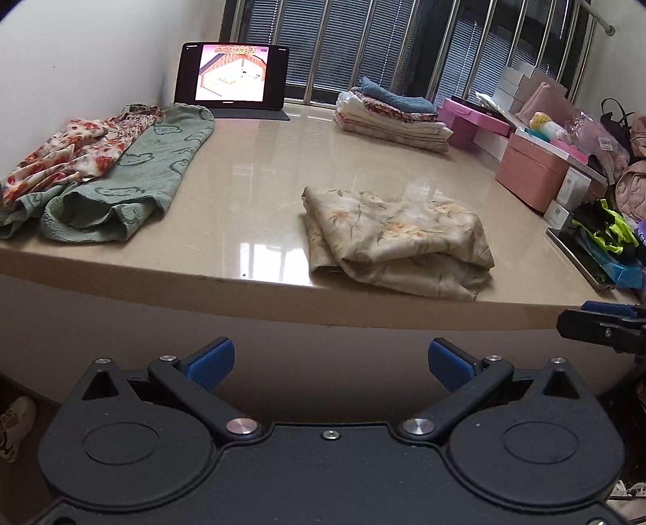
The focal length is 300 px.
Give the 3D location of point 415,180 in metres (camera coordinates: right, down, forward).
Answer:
(0.137, -0.139, 0.463)

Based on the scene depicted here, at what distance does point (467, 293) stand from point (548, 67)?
1.203 m

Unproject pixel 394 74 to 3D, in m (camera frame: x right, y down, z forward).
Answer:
(0.198, -0.599, 0.793)

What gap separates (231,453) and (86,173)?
339mm

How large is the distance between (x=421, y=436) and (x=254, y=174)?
1.177 feet

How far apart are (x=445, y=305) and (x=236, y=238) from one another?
0.188 metres

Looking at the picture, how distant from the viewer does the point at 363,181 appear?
1.343 feet

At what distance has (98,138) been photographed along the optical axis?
1.047 feet

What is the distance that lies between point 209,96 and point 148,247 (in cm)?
59.4

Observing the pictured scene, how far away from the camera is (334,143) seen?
535 mm

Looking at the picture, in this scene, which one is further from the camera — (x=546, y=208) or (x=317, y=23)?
(x=317, y=23)

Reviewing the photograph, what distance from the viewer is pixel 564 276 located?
33.3cm

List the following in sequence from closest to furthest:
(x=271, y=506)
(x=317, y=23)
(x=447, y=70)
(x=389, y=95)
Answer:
(x=271, y=506)
(x=389, y=95)
(x=317, y=23)
(x=447, y=70)

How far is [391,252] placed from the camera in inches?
8.74

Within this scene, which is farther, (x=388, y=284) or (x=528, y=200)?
(x=528, y=200)

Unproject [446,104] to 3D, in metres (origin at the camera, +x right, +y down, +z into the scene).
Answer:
(0.369, -0.518, 0.816)

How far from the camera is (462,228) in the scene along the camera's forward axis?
259 millimetres

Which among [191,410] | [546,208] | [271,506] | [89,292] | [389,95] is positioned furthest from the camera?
[389,95]

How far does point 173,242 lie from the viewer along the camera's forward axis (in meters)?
0.227

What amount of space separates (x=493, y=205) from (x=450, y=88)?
680mm

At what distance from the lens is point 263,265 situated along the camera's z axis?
229mm

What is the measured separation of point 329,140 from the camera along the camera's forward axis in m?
0.541

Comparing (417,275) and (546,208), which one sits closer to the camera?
(417,275)
